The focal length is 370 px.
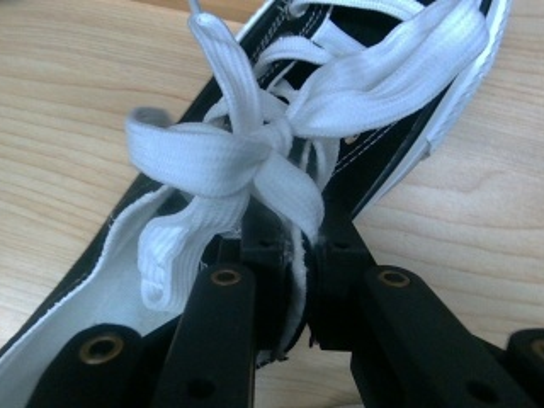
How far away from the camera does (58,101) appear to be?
182mm

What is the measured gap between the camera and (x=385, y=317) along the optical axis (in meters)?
0.064

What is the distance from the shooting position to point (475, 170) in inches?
6.66

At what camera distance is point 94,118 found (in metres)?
0.179

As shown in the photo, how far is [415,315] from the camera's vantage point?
6.4cm

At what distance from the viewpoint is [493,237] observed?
0.534ft

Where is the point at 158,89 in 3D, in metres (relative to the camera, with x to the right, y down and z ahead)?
(-0.057, -0.057, 0.182)

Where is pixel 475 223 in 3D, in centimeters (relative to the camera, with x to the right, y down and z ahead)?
(8.8, 0.9, 16.4)

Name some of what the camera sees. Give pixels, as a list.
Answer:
- white laces [249, 162]

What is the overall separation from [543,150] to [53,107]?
0.234 m

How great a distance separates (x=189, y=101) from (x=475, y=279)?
0.497 ft

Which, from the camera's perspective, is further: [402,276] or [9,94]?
[9,94]

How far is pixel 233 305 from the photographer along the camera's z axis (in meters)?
0.065

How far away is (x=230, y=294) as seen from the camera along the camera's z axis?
0.223 feet

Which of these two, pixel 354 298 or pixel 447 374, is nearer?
pixel 447 374

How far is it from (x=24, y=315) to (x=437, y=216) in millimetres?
189

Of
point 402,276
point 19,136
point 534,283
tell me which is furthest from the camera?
point 19,136

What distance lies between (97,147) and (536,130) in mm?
205
